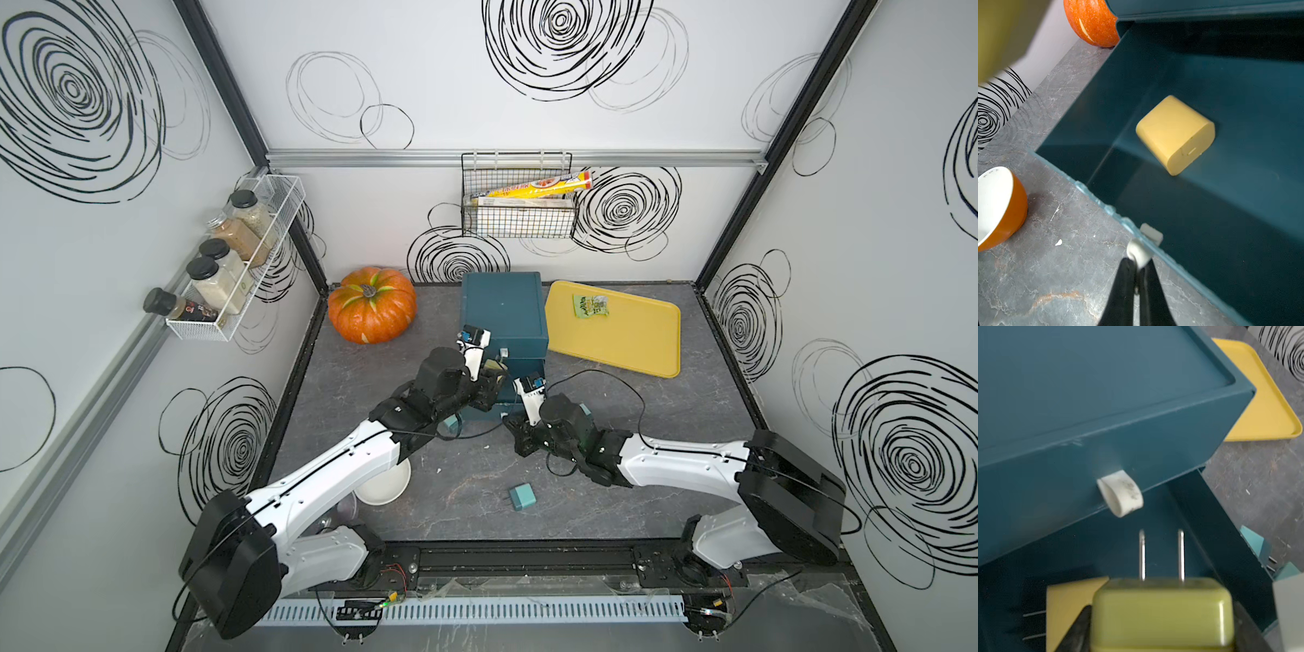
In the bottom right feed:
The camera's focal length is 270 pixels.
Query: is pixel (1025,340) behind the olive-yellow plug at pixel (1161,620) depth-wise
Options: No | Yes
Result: Yes
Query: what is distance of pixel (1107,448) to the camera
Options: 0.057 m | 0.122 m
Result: 0.122 m
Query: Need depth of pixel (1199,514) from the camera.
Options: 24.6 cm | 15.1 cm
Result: 24.6 cm
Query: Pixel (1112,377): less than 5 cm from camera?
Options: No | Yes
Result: No
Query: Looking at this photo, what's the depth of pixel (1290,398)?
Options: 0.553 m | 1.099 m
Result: 0.553 m
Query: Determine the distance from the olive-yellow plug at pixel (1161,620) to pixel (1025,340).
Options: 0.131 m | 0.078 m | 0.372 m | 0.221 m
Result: 0.131 m
